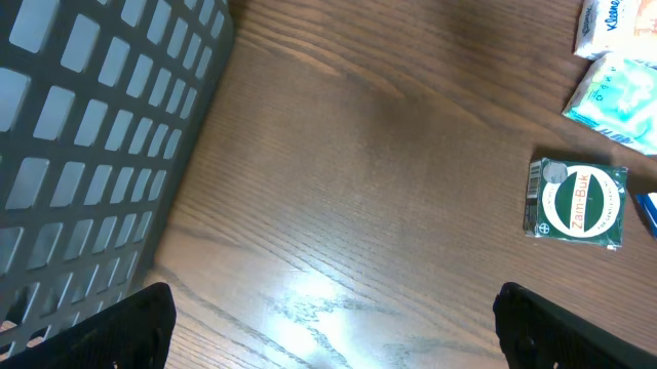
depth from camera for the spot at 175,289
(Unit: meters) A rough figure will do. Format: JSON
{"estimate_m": 0.32}
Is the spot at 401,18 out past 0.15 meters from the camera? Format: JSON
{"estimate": true}
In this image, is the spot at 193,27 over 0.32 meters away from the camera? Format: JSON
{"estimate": false}
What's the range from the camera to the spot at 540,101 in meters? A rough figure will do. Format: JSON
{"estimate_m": 0.29}
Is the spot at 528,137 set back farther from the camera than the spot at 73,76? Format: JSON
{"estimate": true}
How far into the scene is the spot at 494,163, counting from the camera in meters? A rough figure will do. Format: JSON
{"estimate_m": 0.29}
